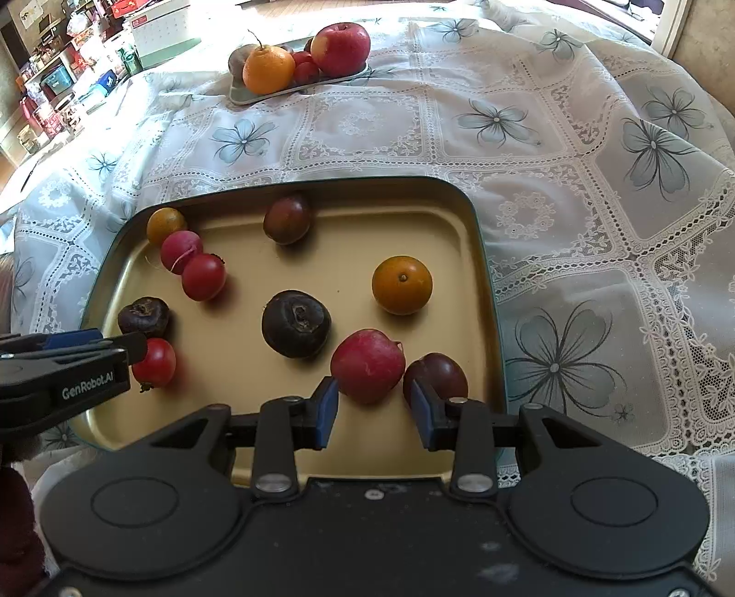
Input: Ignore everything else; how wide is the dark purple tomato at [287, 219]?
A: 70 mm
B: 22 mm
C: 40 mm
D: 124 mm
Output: C
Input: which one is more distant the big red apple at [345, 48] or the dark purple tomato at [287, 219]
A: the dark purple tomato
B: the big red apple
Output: B
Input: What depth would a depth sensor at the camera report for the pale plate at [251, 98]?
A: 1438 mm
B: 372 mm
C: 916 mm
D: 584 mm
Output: B
